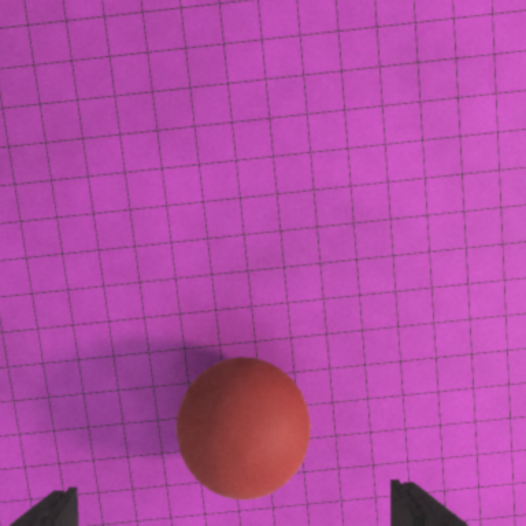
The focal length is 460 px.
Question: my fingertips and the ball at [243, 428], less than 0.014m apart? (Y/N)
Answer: N.

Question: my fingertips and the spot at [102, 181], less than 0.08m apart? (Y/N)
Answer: N.

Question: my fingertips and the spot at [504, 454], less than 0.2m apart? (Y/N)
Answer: Y.

